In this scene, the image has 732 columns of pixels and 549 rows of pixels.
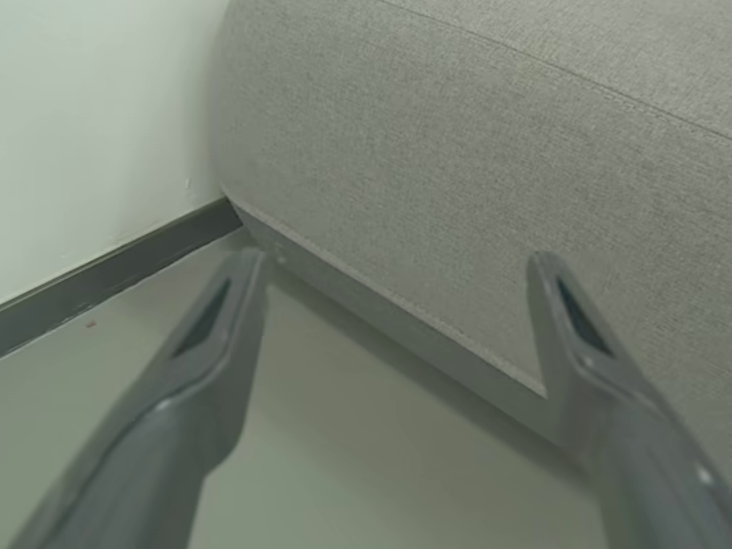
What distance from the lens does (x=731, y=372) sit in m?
0.35

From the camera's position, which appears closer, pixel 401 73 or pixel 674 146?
pixel 674 146

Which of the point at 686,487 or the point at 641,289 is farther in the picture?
the point at 641,289

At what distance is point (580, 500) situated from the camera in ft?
1.70

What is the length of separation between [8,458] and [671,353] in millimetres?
477

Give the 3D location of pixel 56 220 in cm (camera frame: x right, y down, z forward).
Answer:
(-26.3, -4.6, 54.9)

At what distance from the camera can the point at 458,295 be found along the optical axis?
45.7 centimetres

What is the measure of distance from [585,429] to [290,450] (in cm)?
45.7

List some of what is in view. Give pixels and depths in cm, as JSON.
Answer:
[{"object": "seat", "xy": [601, 73], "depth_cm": 36.6}]

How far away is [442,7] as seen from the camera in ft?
1.36

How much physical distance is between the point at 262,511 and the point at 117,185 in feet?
1.02

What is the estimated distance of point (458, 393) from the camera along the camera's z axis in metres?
0.58

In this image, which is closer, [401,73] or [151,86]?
[401,73]

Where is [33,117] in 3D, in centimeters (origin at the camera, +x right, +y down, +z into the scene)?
(-25.2, -12.0, 48.7)

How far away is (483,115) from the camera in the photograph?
1.292ft

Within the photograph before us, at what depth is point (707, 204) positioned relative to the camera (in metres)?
0.34

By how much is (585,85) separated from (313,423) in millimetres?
345

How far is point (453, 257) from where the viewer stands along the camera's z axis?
0.45m
